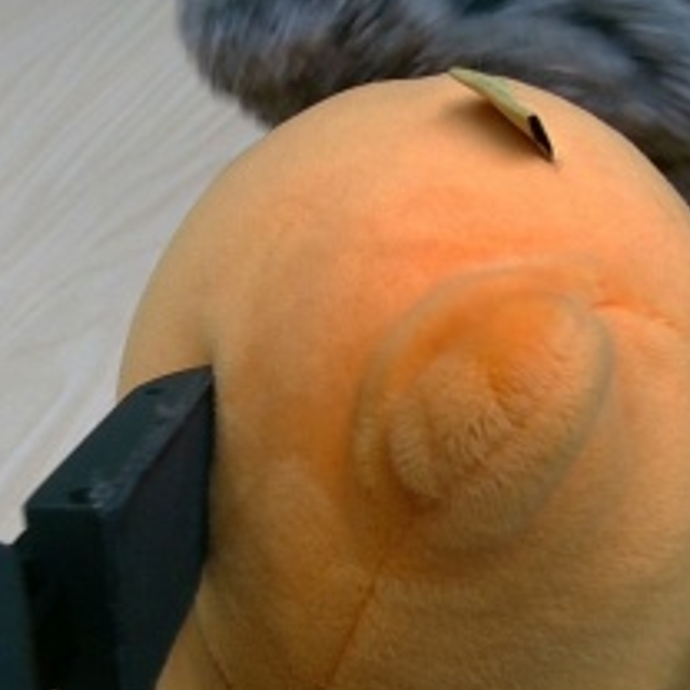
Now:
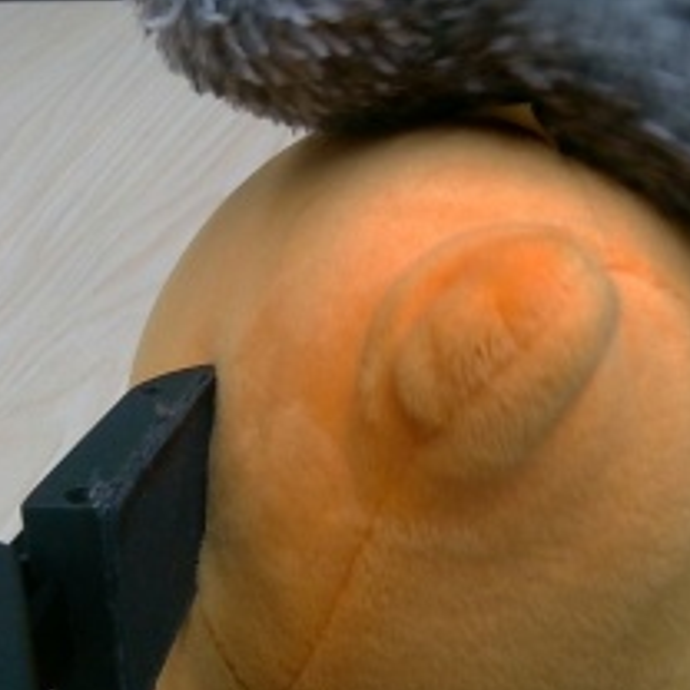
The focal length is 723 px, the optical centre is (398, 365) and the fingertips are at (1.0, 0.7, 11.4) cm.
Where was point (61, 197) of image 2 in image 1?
[65, 147]
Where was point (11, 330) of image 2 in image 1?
[12, 274]
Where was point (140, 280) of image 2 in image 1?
[145, 237]
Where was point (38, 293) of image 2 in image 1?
[40, 240]
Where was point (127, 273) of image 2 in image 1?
[131, 229]
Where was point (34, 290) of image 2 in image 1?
[36, 237]
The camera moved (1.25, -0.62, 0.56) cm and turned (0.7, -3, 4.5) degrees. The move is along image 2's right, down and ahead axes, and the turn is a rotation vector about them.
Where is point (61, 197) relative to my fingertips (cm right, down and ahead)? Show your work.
Match in image 1: (65, 147)
Lens distortion: small
Without the rotation = (65, 147) rotated by (-0.7, 3, -4.5) degrees = (96, 186)
Shift in x = 96 - 61 = 35 px
Pixels from centre = 96 - 398 = -302 px
Depth = (focal length · move right - pixels from centre · move ahead) / shift = (723 · 1.25 - (-302) · 0.56) / 35 = (903.75 - (-169.12)) / 35 = 1072.87 / 35 = 30.7 cm
Right of the camera ≈ -14.4 cm
Down from the camera ≈ -7.2 cm
From the fingertips = (right, down, depth) - fingertips = (-14.4, -7.2, 30.7) - (1.0, 0.7, 11.4) = (-15.4, -7.9, 19.3) cm
Between the fingers? no
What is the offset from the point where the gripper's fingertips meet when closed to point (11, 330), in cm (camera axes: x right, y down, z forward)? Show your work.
Match in image 1: (12, 274)
Lens distortion: small
Without the rotation = (12, 274) rotated by (-0.7, 3, -4.5) degrees = (54, 313)
Shift in x = 54 - 11 = 43 px
Pixels from centre = 54 - 398 = -344 px
Depth = (focal length · move right - pixels from centre · move ahead) / shift = (723 · 1.25 - (-344) · 0.56) / 43 = (903.75 - (-192.64)) / 43 = 1096.39 / 43 = 25.5 cm
Right of the camera = (x - centre x) · depth / focal length = (11 - 398) · 25.5 / 723 = -13.6 cm
Down from the camera = (y - centre y) · depth / focal length = (330 - 365) · 25.5 / 723 = -1.2 cm
From the fingertips = (right, down, depth) - fingertips = (-13.6, -1.2, 25.5) - (1.0, 0.7, 11.4) = (-14.6, -1.9, 14.1) cm
Between the fingers? no
